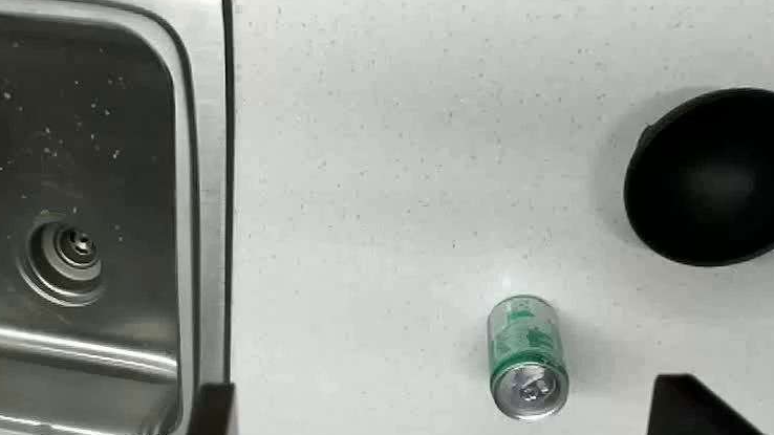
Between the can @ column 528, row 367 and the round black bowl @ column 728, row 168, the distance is 19.8 cm.
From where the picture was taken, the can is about 56.0 cm away.
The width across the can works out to 5.3 cm.
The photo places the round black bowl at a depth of 54.3 cm.
